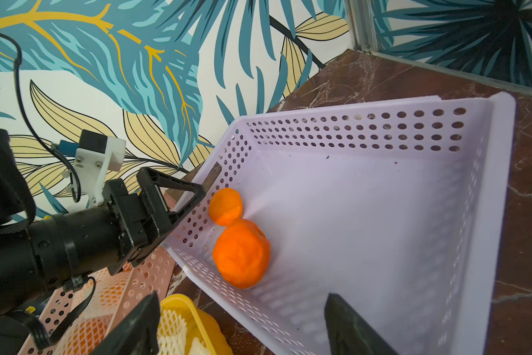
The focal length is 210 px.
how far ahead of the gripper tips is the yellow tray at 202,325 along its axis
7.4 cm
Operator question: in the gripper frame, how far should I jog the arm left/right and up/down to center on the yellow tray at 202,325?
left by 4.1 cm; down by 13.6 cm
